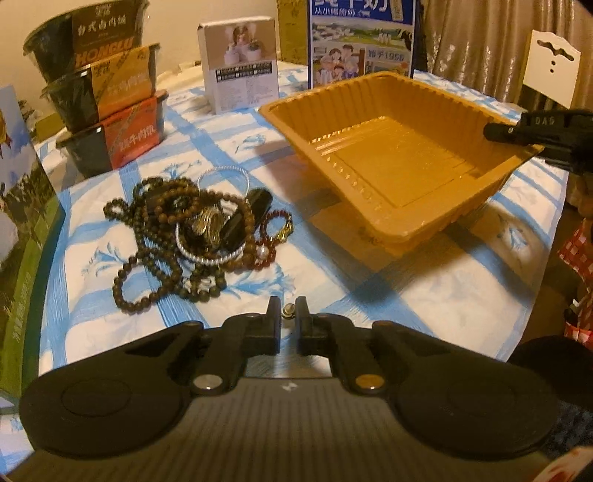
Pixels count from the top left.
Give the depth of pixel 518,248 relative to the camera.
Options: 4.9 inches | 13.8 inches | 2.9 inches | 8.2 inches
8.2 inches
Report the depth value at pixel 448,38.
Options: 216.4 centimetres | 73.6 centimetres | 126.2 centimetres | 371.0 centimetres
126.2 centimetres
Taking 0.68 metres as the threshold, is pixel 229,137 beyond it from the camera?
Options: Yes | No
No
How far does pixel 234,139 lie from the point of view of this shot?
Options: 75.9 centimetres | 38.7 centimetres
38.7 centimetres
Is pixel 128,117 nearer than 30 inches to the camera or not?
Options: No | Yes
Yes
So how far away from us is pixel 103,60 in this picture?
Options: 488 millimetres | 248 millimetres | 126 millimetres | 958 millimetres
248 millimetres
